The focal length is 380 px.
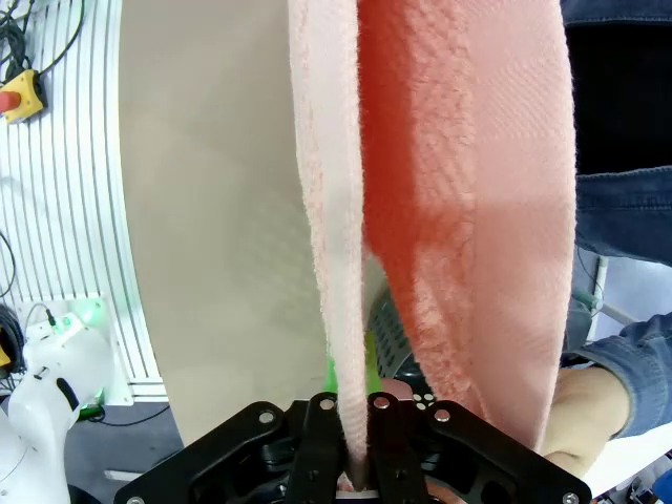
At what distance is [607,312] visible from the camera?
1657 mm

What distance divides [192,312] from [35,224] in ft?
1.34

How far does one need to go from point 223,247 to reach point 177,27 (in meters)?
0.31

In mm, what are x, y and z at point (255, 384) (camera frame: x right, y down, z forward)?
(-126, 194, 555)

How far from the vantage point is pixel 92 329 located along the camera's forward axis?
0.61 m

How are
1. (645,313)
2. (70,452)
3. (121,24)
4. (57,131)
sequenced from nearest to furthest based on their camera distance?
(121,24) < (57,131) < (645,313) < (70,452)

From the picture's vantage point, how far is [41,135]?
20.84 inches

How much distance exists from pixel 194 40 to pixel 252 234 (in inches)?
10.95

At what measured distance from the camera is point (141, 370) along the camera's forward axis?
670 mm

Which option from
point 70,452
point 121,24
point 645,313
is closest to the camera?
point 121,24

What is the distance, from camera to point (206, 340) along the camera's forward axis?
1.721 ft

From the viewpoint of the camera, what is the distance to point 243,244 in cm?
49.8

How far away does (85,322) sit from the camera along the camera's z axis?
0.61m

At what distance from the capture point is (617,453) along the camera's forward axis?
2.717 feet

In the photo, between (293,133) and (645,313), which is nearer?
(293,133)

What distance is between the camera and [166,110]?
1.432 ft

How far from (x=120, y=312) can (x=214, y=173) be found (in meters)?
0.37

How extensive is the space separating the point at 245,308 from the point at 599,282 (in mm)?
1926

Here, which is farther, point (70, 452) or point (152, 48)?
point (70, 452)

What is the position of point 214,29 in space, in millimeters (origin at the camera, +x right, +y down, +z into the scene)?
(-162, -302, 418)

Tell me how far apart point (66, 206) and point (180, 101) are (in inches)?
13.45

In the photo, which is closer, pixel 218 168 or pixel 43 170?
pixel 218 168

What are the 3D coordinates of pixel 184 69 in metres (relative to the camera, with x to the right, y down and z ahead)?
(-0.201, -0.248, 0.426)
